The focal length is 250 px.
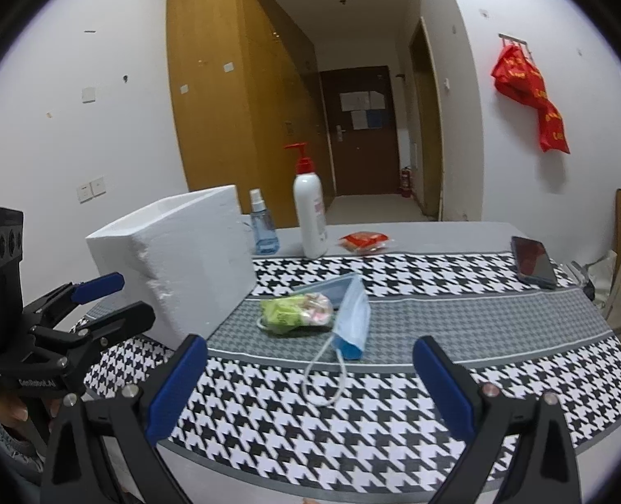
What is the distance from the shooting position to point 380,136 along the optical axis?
134.22 inches

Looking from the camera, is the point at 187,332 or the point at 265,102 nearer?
the point at 187,332

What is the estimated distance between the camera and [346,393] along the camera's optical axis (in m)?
0.197

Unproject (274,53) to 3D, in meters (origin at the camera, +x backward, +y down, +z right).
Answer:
(-1.579, -1.642, -0.290)

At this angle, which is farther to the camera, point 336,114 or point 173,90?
point 336,114

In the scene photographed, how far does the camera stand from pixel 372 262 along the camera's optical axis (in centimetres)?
40.3

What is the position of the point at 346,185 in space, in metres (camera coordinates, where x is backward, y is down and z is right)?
(-3.877, -1.055, 0.568)

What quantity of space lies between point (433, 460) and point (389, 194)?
3957 mm

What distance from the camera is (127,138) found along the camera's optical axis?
1.039 m

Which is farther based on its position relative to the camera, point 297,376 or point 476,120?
point 476,120

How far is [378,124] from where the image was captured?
10.947 ft

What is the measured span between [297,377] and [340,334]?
0.060 metres

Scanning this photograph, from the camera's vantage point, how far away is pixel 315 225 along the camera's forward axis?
420 mm

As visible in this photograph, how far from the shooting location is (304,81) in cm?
242.7

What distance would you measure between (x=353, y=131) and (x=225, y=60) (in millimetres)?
2676

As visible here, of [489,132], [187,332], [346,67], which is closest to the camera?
[187,332]

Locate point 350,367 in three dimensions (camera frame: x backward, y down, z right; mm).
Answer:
(-224, 111, 39)

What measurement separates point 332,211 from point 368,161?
1.121m

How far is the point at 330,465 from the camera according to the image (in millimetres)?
135

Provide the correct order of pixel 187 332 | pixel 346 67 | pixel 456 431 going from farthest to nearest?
pixel 346 67
pixel 187 332
pixel 456 431

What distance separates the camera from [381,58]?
2.820 metres

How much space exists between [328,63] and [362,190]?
7.016ft

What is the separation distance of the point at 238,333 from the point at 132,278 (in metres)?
0.146
